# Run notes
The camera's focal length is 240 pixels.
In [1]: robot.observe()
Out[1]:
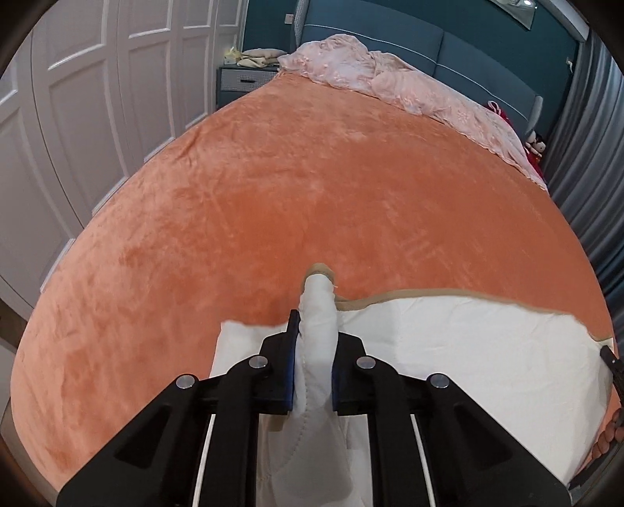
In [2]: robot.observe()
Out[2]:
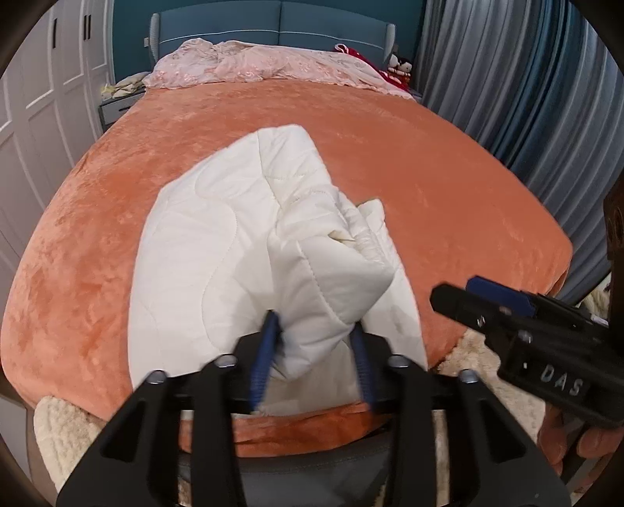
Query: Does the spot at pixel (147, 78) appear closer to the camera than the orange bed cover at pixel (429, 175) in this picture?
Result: No
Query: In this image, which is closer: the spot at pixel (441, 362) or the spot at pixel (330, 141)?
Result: The spot at pixel (441, 362)
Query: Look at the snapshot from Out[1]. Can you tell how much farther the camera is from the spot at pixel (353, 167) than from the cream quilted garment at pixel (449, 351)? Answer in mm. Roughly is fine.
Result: 238mm
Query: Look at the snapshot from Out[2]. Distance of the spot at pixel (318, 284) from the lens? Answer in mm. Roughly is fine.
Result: 90mm
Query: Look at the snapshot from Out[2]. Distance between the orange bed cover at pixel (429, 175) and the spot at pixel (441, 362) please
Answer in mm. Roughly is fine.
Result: 473mm
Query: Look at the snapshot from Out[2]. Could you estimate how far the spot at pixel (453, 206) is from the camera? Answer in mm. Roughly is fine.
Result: 477mm
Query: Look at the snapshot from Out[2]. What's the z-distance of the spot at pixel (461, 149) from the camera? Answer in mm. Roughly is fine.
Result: 801mm
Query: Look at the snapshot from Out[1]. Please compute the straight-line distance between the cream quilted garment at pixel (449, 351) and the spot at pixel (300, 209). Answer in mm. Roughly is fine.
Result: 260mm
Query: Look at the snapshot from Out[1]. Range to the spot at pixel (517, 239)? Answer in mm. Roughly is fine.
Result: 436mm
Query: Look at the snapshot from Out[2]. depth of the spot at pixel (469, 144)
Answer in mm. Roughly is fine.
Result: 909mm
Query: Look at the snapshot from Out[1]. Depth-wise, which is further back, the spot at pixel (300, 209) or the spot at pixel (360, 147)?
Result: The spot at pixel (360, 147)
